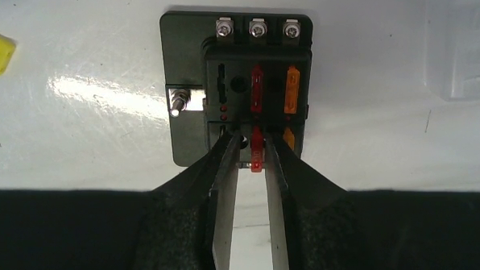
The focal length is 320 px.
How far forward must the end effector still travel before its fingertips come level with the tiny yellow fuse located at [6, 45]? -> 35 millimetres
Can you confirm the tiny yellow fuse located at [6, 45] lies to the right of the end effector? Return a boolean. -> false
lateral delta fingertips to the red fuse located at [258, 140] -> right: 6 millimetres
